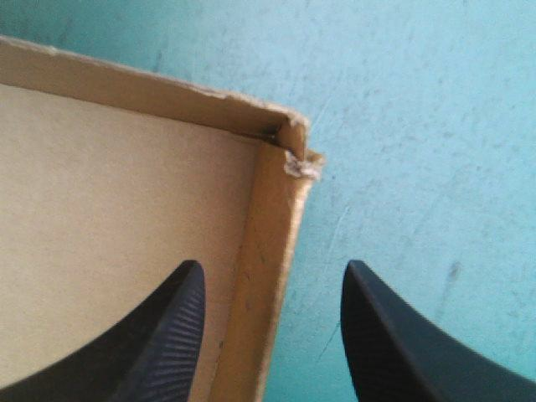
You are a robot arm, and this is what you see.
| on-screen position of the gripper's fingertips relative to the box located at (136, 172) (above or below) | below |
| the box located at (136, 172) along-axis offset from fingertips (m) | 0.10 |
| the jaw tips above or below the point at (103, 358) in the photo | above |
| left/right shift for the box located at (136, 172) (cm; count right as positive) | -7 |
